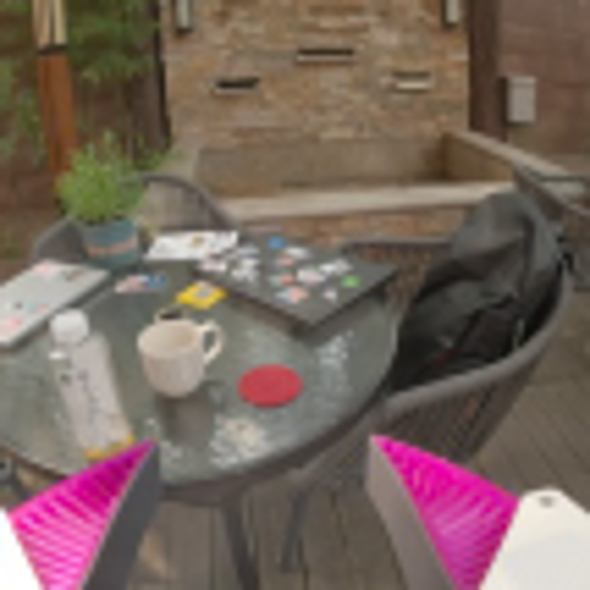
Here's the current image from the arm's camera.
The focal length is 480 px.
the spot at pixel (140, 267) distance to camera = 3.5ft
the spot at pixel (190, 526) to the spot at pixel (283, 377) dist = 2.6ft
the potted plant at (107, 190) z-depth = 3.4ft
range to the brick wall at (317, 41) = 11.4ft
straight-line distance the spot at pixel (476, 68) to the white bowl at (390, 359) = no white bowl in this image
